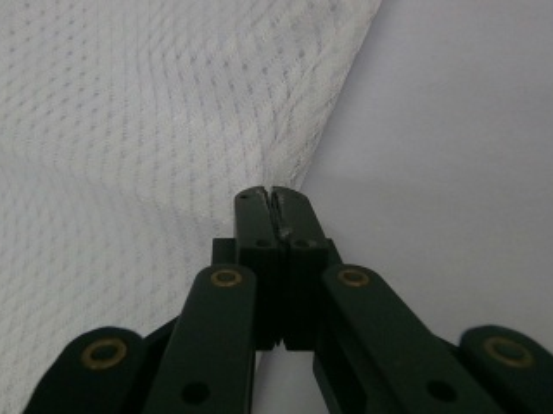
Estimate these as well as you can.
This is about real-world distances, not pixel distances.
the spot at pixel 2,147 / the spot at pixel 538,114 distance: 0.186 metres
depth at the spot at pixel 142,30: 0.131 metres
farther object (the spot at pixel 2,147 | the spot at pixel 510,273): the spot at pixel 2,147
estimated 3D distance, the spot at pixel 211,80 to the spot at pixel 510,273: 0.097 metres
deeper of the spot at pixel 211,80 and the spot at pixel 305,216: the spot at pixel 211,80
